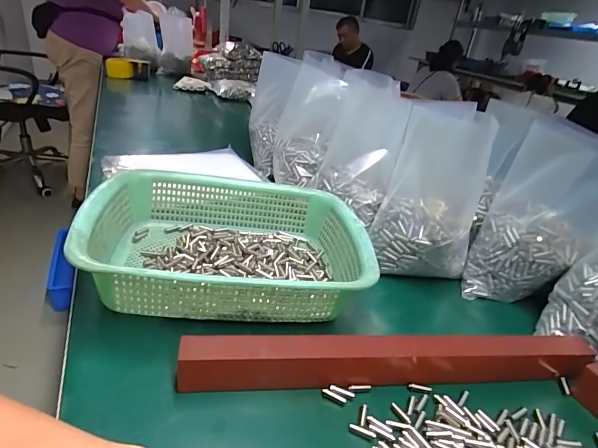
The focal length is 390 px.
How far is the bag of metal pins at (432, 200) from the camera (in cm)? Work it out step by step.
Opposite edges: (453, 101), (410, 275)
Actual span: about 23.6 cm
Span in the image = sqrt((453 - 410)^2 + (275 - 101)^2) = 179 px
Depth = focal length * actual span / span in the image = 390 * 23.6 / 179 = 51.4 cm
